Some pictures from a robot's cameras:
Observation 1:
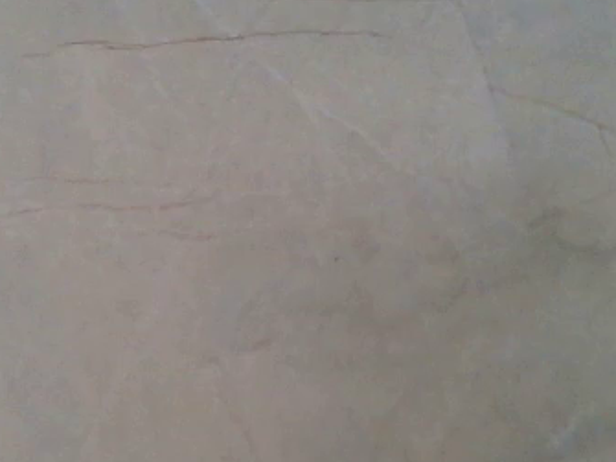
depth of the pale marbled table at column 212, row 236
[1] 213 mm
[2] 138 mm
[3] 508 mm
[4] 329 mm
[2]
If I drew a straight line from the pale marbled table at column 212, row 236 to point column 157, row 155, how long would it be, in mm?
19 mm
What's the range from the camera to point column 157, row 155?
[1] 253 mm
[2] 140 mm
[2]
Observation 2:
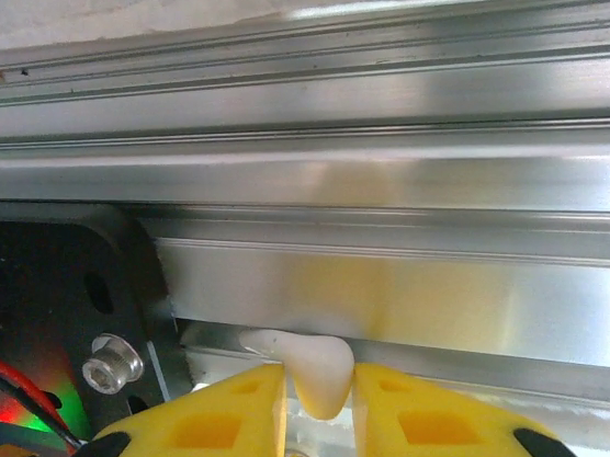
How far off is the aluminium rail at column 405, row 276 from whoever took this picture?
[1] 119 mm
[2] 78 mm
[2]
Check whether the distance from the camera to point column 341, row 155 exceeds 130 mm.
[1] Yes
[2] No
[2]
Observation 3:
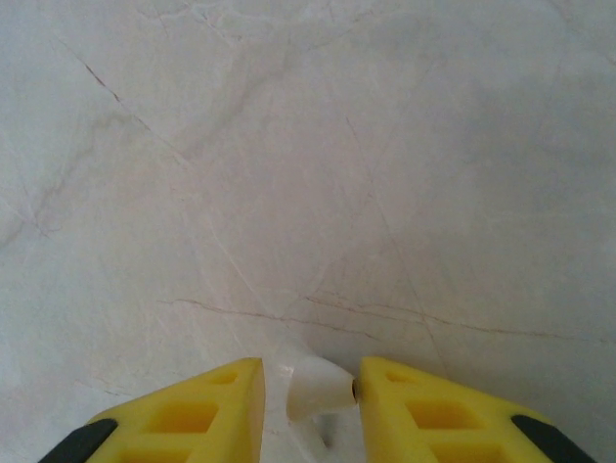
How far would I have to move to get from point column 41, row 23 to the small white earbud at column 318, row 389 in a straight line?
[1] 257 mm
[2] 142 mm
[2]
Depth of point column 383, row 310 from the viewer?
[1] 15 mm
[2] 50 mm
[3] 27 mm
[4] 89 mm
[4]
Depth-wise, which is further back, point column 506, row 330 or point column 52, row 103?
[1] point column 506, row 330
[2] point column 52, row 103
[2]
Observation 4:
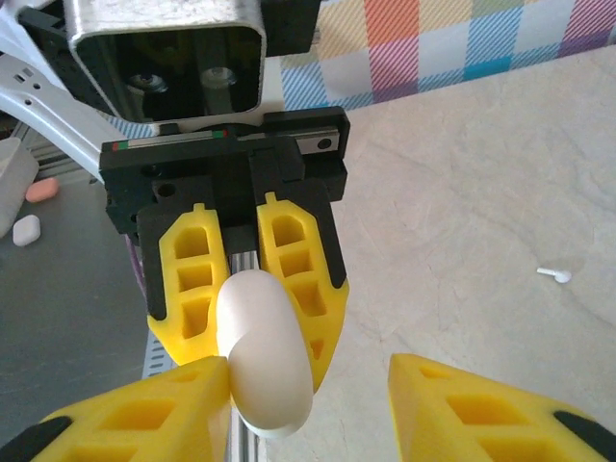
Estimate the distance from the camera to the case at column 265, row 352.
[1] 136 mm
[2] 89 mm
[2]
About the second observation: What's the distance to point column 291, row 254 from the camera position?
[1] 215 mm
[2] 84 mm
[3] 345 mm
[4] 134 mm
[2]
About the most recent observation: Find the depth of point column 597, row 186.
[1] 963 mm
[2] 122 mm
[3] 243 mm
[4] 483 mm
[4]
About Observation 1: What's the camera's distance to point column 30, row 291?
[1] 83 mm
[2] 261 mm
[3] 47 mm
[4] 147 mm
[4]
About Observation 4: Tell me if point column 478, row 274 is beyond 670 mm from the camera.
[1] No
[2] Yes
[1]
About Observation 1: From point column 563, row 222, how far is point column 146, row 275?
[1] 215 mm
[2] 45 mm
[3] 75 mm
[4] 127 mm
[3]
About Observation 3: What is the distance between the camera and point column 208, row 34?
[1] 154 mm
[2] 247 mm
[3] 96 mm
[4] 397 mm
[3]
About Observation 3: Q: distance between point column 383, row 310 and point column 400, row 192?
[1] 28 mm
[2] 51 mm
[1]
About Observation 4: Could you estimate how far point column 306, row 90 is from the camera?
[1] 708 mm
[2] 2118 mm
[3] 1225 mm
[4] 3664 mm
[1]
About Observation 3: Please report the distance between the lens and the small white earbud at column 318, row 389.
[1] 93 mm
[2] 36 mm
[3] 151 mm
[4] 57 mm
[1]
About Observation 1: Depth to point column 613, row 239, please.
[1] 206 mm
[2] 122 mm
[2]
